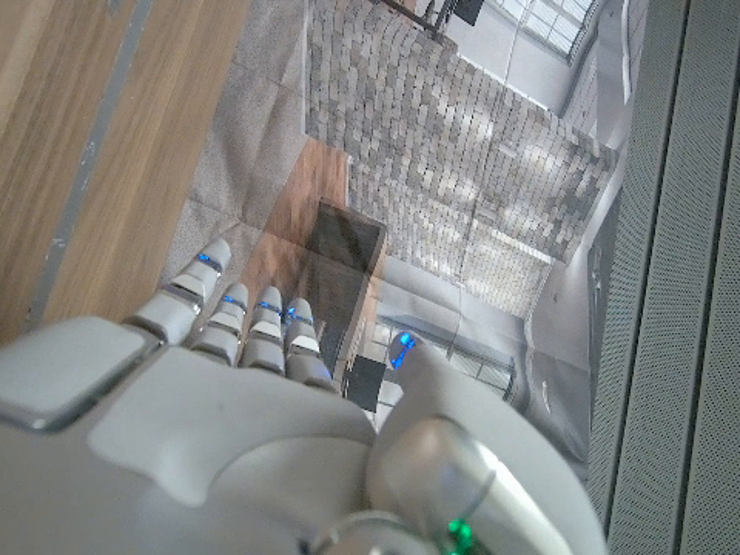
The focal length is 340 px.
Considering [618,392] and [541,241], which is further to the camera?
[618,392]

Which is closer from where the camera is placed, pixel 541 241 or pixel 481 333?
pixel 481 333

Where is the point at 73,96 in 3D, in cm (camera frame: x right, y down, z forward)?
(-17.0, -9.6, 17.8)

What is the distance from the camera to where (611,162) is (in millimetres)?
811

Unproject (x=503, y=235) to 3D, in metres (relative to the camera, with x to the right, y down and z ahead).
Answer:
(0.248, -0.073, 0.686)

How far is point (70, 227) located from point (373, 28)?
60.5cm

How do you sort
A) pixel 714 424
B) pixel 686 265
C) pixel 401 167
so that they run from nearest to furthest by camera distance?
pixel 401 167 < pixel 714 424 < pixel 686 265

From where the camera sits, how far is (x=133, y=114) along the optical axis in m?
0.252

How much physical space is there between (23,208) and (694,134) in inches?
76.38

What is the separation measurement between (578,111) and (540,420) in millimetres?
596

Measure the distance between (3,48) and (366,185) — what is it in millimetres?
480

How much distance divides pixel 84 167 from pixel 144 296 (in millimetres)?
230

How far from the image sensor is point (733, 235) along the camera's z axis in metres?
1.267

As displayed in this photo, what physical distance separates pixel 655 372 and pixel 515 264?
40.04 inches

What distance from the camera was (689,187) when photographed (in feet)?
4.640

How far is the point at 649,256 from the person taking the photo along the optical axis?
1459 mm

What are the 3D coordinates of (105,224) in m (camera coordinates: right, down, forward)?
(-0.215, -0.040, 0.254)

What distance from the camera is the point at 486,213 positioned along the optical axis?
0.677 meters

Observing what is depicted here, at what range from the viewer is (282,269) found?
0.522 m

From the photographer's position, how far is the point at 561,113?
0.776 m

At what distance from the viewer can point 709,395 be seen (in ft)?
3.904

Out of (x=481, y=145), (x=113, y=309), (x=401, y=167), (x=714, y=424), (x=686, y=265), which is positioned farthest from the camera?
(x=686, y=265)

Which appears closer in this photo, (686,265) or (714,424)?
(714,424)
